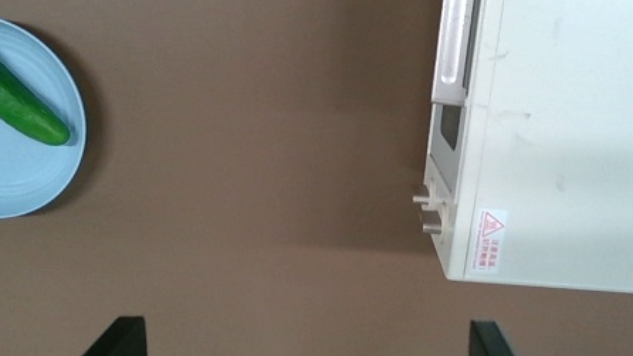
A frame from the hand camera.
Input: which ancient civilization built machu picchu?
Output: the inca
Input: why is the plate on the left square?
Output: it's not square, the plate has a round edge.
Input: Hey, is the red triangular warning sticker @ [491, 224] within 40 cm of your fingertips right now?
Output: yes
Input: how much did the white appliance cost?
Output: the photo doesn't show a price, so i can't tell.
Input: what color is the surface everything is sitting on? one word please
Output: brown
